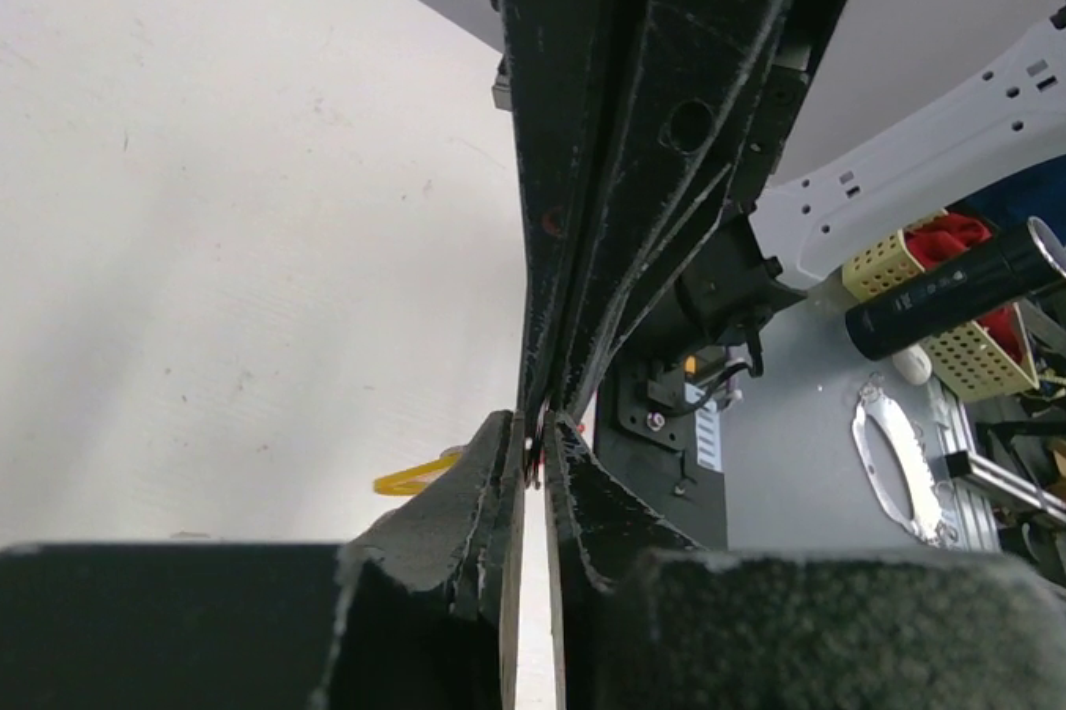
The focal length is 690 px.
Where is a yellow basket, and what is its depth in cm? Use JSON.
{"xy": [980, 372], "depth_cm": 86.1}
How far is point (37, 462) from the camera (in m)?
0.30
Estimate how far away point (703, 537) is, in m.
0.52
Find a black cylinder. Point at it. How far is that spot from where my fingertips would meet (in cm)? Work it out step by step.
Where the fingertips would meet: at (534, 427), depth ≈ 14.9 cm
Black cylinder: at (1016, 262), depth ≈ 65.8 cm
Ahead = object depth - fingertip depth = 65.8 - 14.9 = 50.9 cm
Right of the fingertips ≈ 46.4 cm
Down from the fingertips ≈ -9.7 cm
Distance = √(ahead² + right² + down²) = √(50.9² + 46.4² + (-9.7)²) = 69.6 cm
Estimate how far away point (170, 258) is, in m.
0.38
